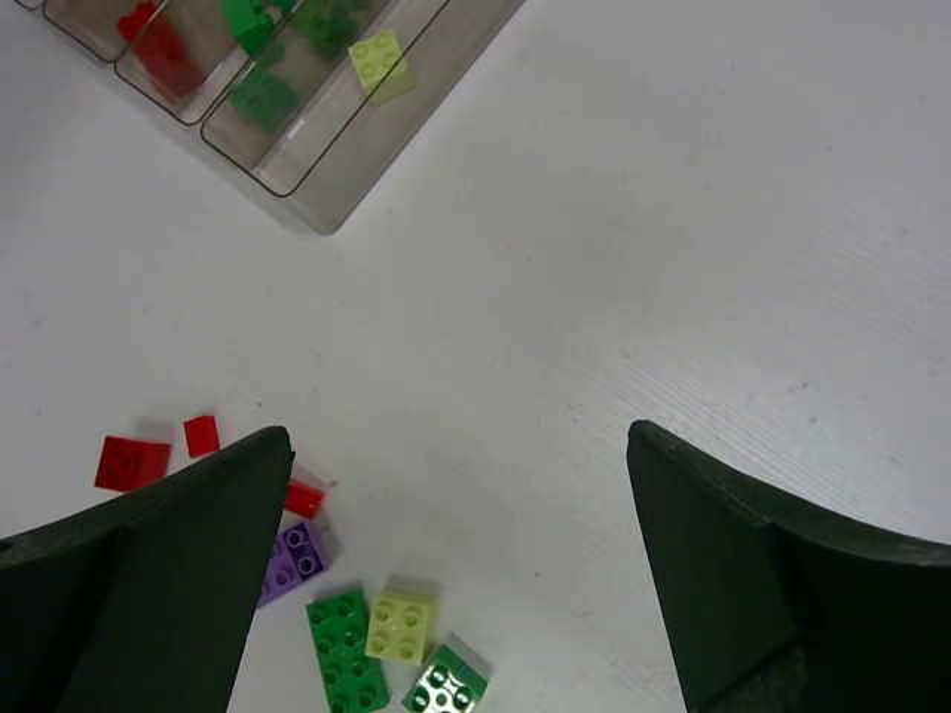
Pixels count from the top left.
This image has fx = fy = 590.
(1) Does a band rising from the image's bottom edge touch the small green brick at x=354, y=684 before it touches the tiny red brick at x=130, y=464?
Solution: yes
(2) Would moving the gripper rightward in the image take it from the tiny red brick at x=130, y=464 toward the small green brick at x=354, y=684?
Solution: yes
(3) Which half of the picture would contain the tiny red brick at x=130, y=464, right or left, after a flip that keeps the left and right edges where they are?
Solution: left
